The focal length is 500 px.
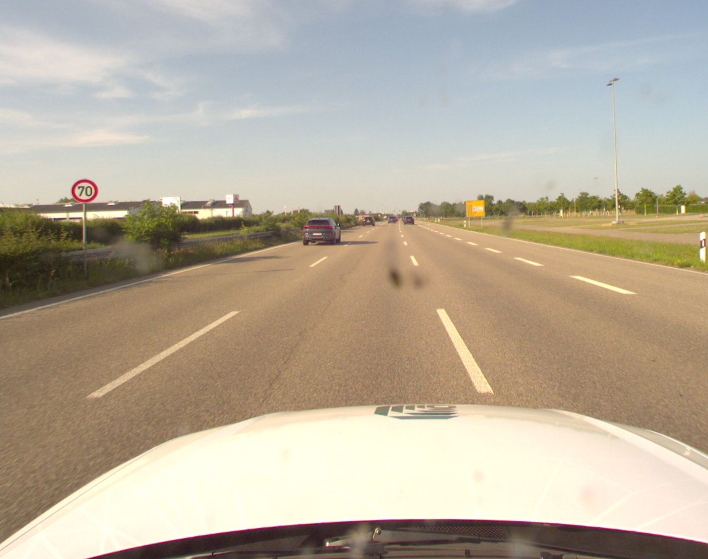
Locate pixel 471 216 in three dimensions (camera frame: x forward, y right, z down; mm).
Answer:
(66552, 16363, -8518)

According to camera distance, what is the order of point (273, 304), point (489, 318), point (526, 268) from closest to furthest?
point (489, 318) < point (273, 304) < point (526, 268)

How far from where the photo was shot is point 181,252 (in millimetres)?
17662

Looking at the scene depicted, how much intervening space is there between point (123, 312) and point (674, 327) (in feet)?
28.0

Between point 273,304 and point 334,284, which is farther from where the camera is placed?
point 334,284

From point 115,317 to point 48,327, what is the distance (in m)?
0.91

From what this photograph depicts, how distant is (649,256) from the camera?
52.6ft

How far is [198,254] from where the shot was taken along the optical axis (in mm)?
19779

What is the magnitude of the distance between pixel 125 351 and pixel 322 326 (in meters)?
2.43

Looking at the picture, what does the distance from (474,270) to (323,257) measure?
24.8 ft

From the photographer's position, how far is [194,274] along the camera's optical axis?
1462 centimetres

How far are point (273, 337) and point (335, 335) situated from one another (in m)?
0.79

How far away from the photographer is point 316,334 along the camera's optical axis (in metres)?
6.88

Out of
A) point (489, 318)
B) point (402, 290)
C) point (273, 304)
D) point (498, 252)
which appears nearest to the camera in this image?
point (489, 318)

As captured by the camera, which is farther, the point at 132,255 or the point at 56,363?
the point at 132,255

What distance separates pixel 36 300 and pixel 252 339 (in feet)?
20.5

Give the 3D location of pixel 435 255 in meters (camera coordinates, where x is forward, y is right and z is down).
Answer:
(19.98, 3.40, -0.98)

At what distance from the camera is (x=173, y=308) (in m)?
9.22

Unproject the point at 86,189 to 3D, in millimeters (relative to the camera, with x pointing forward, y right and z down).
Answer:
(13067, -6555, -2276)

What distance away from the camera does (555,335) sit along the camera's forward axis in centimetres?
633

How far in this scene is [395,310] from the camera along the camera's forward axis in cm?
836

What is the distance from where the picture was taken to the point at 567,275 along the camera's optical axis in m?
12.4
